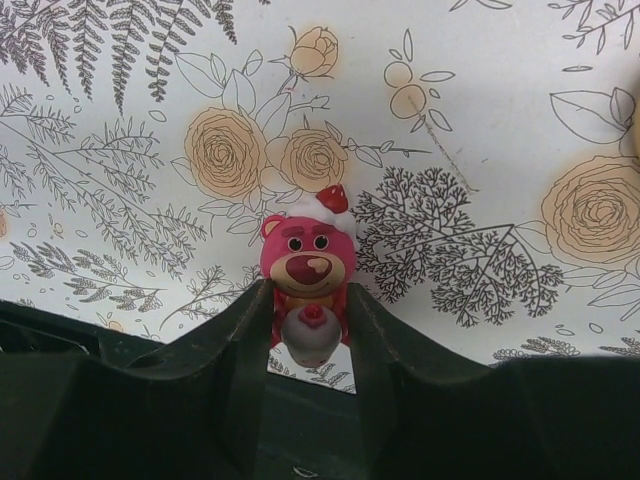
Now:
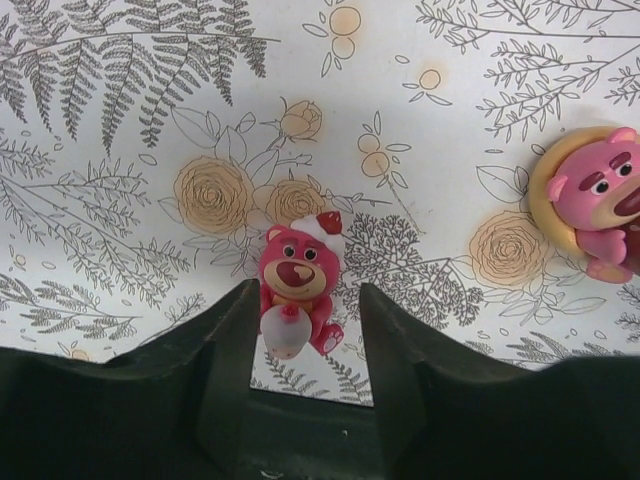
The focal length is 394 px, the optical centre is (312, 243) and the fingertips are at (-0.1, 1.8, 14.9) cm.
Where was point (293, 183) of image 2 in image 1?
[309, 133]
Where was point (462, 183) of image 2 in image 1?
[529, 119]
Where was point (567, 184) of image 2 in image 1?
out of view
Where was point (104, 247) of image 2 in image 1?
[126, 214]
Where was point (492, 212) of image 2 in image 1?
[576, 159]
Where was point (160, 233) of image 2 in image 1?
[175, 198]
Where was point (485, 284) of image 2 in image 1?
[566, 261]
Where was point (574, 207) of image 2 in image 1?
out of view
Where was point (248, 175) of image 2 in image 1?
[259, 126]
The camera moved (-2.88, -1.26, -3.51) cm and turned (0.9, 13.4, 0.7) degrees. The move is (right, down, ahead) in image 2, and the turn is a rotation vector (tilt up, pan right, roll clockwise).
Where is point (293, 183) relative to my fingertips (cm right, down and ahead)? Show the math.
Match in image 1: (309, 133)
Lens distortion: small
With the camera's turn undone = (309, 133) rotated by (-0.9, -13.4, -0.7) degrees = (214, 137)
Disparity in x = 214 − 293 = -79 px
Pixels from centre = 214 − 312 = -98 px
Depth = (focal length × move right − pixels from centre × move ahead) ÷ disparity = (394 × (-2.88) − (-98) × (-3.51)) ÷ (-79) = (-1134.72 − 343.98) ÷ (-79) = -1478.7 ÷ (-79) = 18.7 cm
Right of the camera = (x − centre x) × depth ÷ focal length = (293 − 312) × 18.7 ÷ 394 = -0.9 cm
Down from the camera = (y − centre y) × depth ÷ focal length = (183 − 243) × 18.7 ÷ 394 = -2.8 cm
Offset = (right, down, depth) − fingertips = (-0.9, -2.8, 18.7) − (-0.1, 1.8, 14.9) = (-0.8, -4.6, 3.8) cm
Between the fingers? no
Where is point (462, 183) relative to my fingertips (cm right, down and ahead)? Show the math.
Match in image 1: (529, 119)
Lens distortion: small
With the camera's turn undone = (529, 119) rotated by (-0.9, -13.4, -0.7) degrees = (419, 135)
Disparity in y = 135 − 183 = -48 px
Pixels from centre = 135 − 243 = -108 px
Depth = (focal length × move down − pixels from centre × move ahead) ÷ disparity = (394 × (-1.26) − (-108) × (-3.51)) ÷ (-48) = (-496.44 − 379.08) ÷ (-48) = -875.52 ÷ (-48) = 18.2 cm
Right of the camera = (x − centre x) × depth ÷ focal length = (462 − 312) × 18.2 ÷ 394 = 6.9 cm
Down from the camera = (y − centre y) × depth ÷ focal length = (183 − 243) × 18.2 ÷ 394 = -2.8 cm
Offset = (right, down, depth) − fingertips = (6.9, -2.8, 18.2) − (-0.1, 1.8, 14.9) = (7.0, -4.6, 3.3) cm
Between the fingers? no
